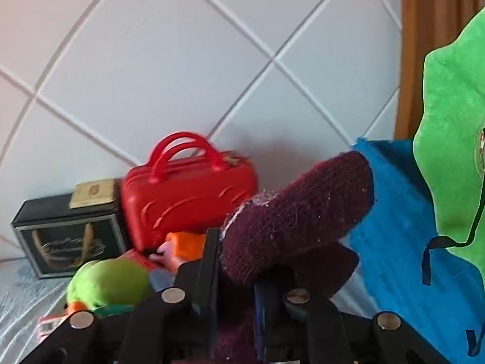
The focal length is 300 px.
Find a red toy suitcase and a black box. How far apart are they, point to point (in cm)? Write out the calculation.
Red toy suitcase: pixel (181, 194), depth ≈ 56.7 cm
Black box: pixel (52, 231), depth ≈ 55.0 cm
Difference across the image ≈ 30.4 cm
Depth difference = 56.7 - 55.0 = 1.7 cm
Straight-line distance = √(difference across the image² + depth difference²) = √(30.4² + 1.7²) = 30.4 cm
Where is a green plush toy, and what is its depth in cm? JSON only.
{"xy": [111, 281], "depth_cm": 41.9}
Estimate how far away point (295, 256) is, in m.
0.096
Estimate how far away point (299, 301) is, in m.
0.078
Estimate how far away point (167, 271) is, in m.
0.495
